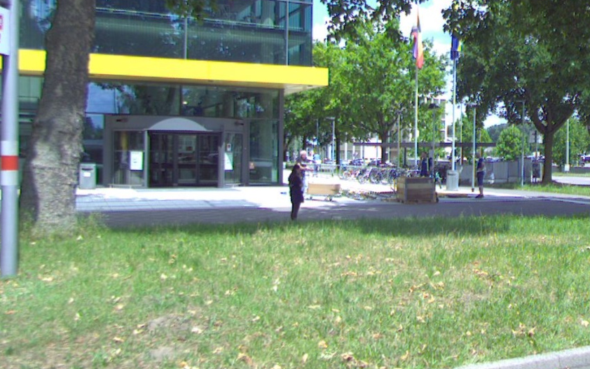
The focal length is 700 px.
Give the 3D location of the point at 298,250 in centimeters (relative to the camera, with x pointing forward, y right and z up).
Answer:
(931, 7, -82)

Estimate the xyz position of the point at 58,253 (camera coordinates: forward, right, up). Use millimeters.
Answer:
(9330, -2836, -808)

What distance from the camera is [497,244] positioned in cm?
893

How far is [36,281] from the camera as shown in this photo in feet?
25.2

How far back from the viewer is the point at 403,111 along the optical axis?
59.5m

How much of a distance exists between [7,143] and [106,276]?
1.61m

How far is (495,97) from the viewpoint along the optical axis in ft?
118

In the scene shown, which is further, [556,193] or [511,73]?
[511,73]

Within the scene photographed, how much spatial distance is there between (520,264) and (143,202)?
17.7 m

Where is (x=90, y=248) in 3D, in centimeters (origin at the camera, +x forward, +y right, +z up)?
(993, -263, -79)

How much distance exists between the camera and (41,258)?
8.85 metres

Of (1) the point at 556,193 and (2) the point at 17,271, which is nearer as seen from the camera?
(2) the point at 17,271

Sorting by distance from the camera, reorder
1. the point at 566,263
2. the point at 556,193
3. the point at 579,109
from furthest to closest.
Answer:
the point at 579,109 → the point at 556,193 → the point at 566,263

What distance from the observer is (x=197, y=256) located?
8703 millimetres

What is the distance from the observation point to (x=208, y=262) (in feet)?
28.1

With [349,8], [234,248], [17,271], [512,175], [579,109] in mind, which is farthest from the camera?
[512,175]

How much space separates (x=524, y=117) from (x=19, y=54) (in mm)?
31939

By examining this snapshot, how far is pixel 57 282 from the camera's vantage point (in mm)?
7470

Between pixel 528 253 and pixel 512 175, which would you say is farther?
pixel 512 175

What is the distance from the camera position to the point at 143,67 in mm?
28780

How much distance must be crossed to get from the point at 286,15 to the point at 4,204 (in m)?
22.1

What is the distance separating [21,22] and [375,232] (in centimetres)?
580

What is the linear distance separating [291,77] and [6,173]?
22545 millimetres
